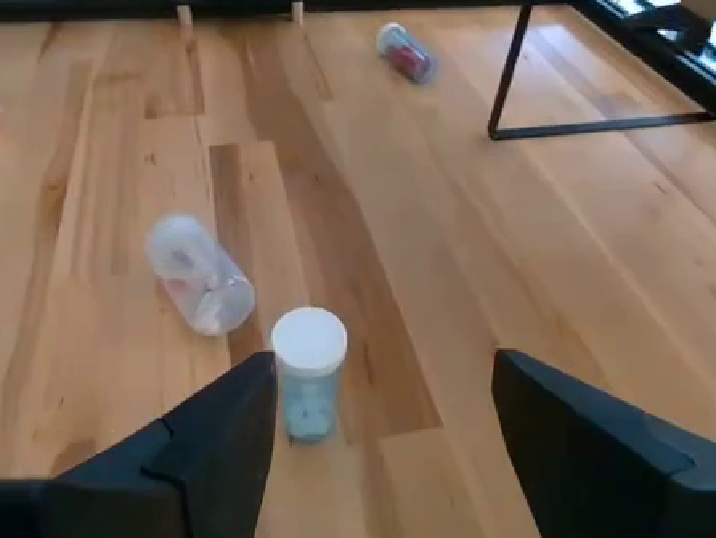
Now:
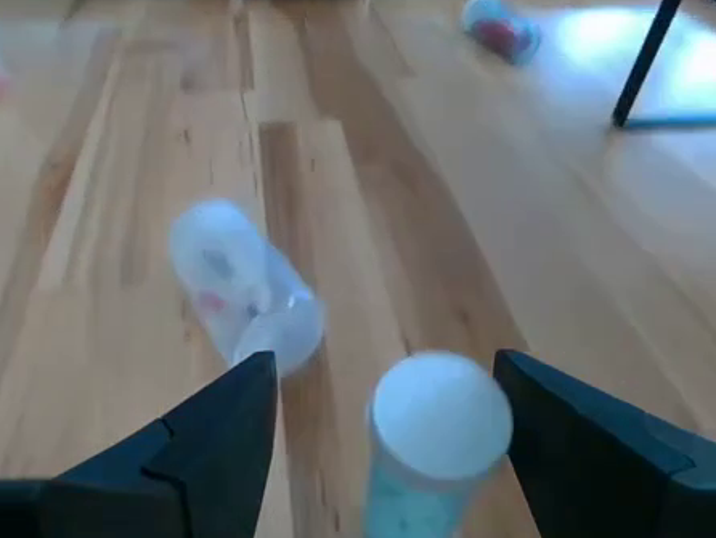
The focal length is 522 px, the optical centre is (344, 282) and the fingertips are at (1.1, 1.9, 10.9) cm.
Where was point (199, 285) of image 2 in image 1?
[170, 274]
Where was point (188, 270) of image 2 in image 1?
[161, 264]
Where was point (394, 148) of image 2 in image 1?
[314, 163]
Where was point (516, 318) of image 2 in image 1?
[393, 292]
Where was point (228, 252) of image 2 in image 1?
[189, 250]
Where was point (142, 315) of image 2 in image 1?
[129, 297]
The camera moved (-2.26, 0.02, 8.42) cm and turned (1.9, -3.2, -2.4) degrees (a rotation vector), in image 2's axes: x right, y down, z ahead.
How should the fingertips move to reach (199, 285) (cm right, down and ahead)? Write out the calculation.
Match in image 1: (170, 274)
Lens distortion: small
With the camera's turn undone = (170, 274) rotated by (-1.9, 3.2, 2.4) degrees = (202, 285)
Disparity in x = 202 - 199 = 3 px, too small to triangulate
Depth by eye ≈ 18.0 cm
Right of the camera = (x - centre x) · depth / focal length = (199 - 344) · 18.0 / 522 = -5.0 cm
Down from the camera = (y - centre y) · depth / focal length = (285 - 282) · 18.0 / 522 = 0.1 cm
From the fingertips = (right, down, depth) - fingertips = (-5.0, 0.1, 18.0) - (1.1, 1.9, 10.9) = (-6.1, -1.8, 7.1) cm
If I closed now, would that point be between the fingertips? no
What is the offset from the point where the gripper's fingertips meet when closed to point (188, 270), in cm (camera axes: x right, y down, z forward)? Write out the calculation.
Match in image 1: (161, 264)
Lens distortion: small
With the camera's turn undone = (161, 264) rotated by (-1.9, 3.2, 2.4) degrees = (194, 275)
Disparity in x = 194 - 188 = 6 px, too small to triangulate
Depth by eye ≈ 18.0 cm
Right of the camera = (x - centre x) · depth / focal length = (188 - 344) · 18.0 / 522 = -5.4 cm
Down from the camera = (y - centre y) · depth / focal length = (270 - 282) · 18.0 / 522 = -0.4 cm
From the fingertips = (right, down, depth) - fingertips = (-5.4, -0.4, 18.0) - (1.1, 1.9, 10.9) = (-6.5, -2.3, 7.1) cm
If I closed now, would that point be between the fingertips? no
